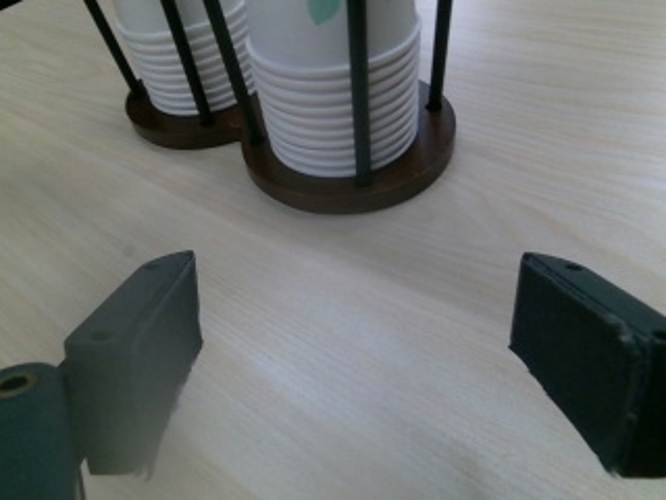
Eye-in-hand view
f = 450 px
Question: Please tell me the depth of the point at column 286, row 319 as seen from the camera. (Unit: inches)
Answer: about 6.7 in

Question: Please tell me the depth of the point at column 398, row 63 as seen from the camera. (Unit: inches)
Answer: about 6.8 in

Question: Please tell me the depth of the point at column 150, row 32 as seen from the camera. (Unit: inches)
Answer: about 8.5 in

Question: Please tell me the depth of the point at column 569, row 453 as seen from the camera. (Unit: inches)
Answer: about 5.2 in

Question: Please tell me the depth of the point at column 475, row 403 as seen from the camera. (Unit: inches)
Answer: about 5.7 in

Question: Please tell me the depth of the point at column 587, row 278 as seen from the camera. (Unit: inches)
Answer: about 3.3 in

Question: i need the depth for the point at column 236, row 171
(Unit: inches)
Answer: about 9.1 in

